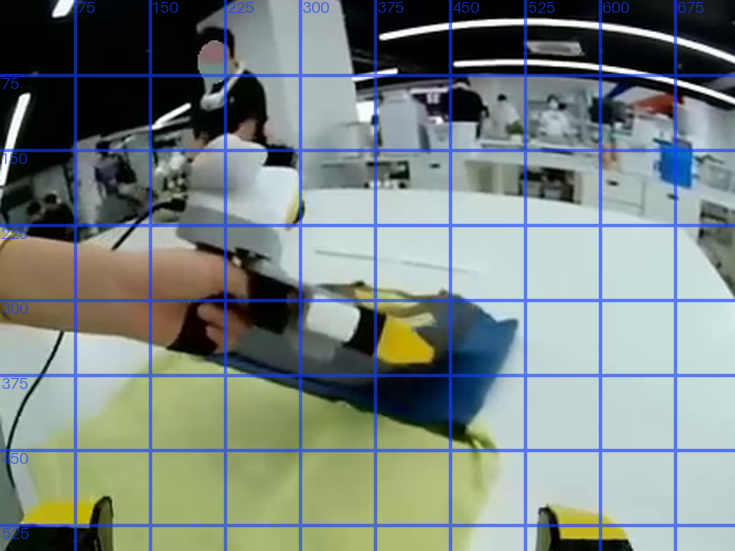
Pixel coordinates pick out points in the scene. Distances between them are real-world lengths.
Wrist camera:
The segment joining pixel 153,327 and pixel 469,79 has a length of 7.00 metres.
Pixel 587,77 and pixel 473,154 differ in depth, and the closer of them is pixel 473,154.
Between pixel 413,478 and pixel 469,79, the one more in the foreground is pixel 413,478.
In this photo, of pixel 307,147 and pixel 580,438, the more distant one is pixel 307,147.
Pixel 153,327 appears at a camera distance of 0.19 metres.
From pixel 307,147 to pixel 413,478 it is 3.00 metres.
